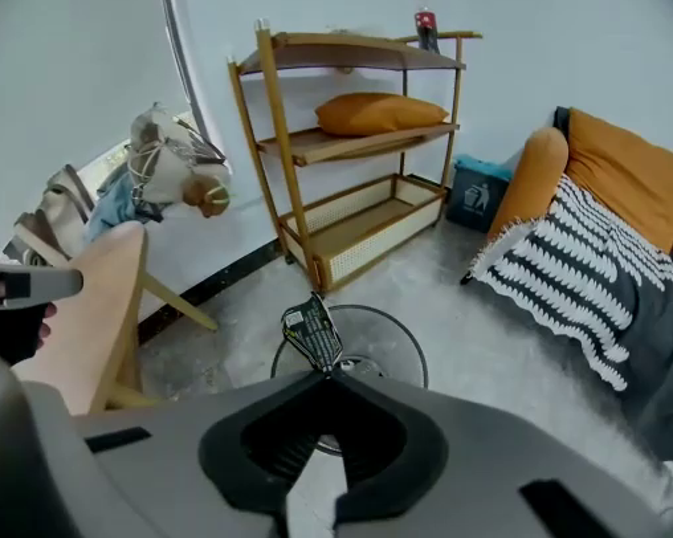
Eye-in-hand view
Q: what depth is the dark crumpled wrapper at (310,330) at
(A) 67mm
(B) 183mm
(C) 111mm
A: C
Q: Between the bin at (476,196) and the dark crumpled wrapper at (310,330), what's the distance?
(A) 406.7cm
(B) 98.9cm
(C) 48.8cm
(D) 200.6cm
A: B
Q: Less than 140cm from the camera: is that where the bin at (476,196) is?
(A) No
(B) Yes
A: B
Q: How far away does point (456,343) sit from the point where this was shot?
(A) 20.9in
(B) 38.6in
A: A
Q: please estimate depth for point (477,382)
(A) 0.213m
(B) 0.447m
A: B
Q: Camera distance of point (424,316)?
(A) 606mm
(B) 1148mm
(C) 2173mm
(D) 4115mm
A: A
